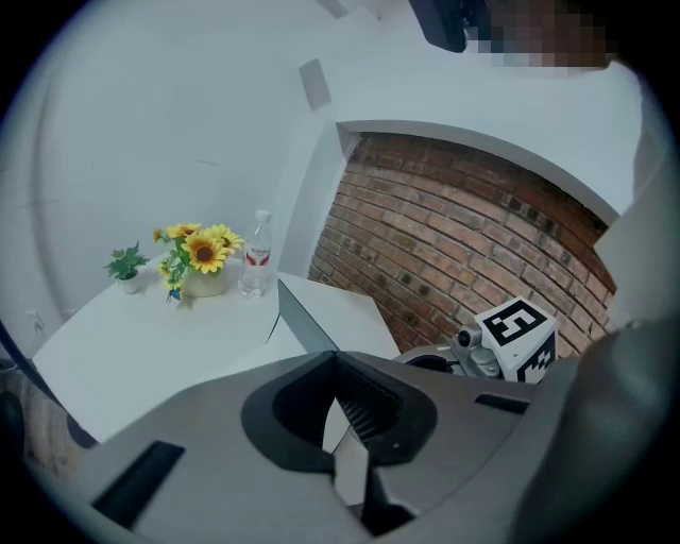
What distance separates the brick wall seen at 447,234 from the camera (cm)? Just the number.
48.4
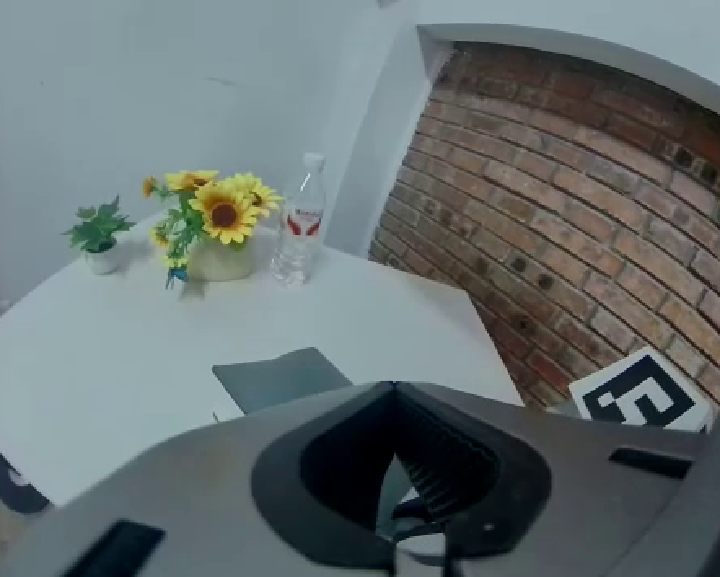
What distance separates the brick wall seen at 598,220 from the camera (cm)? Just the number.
37.5
